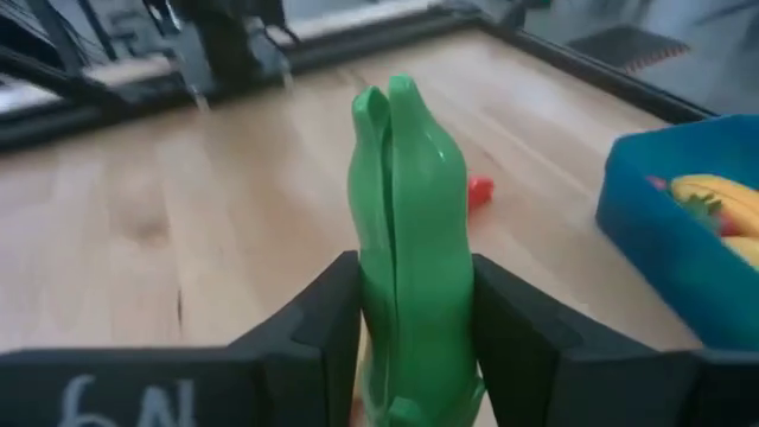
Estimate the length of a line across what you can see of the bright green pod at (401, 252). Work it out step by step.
Real span ≈ 2.6 cm
Edges: (359, 256), (468, 248)
Span in the image = √((468 − 359)² + (256 − 248)²) = 109 px
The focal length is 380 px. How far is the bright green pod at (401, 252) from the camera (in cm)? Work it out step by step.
Depth = focal length × real span ÷ span in the image = 380 × 2.6 ÷ 109 = 9.1 cm
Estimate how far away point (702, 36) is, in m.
2.142
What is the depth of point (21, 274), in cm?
29.2
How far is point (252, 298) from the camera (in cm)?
26.8
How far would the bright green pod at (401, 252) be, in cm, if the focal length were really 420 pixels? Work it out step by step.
Depth = focal length × real span ÷ span in the image = 420 × 2.6 ÷ 109 = 10.0 cm
